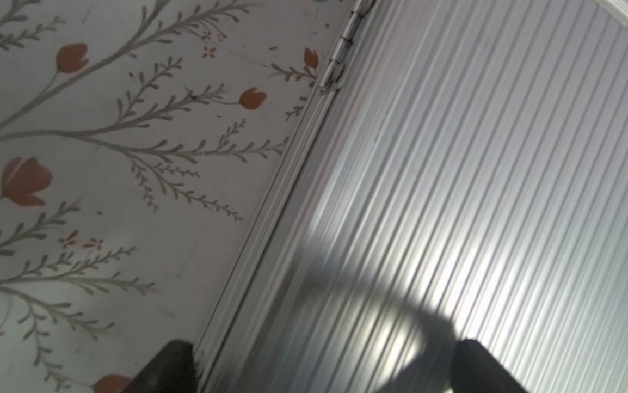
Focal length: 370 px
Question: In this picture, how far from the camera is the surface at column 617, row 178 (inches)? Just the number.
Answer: 4.1

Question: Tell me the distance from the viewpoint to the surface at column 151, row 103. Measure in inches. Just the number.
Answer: 5.3

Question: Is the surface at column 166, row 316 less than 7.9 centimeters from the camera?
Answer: nope

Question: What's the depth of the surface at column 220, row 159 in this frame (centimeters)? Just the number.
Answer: 14.4

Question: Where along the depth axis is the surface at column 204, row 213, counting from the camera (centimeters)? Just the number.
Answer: 14.6

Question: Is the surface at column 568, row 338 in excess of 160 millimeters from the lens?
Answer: nope

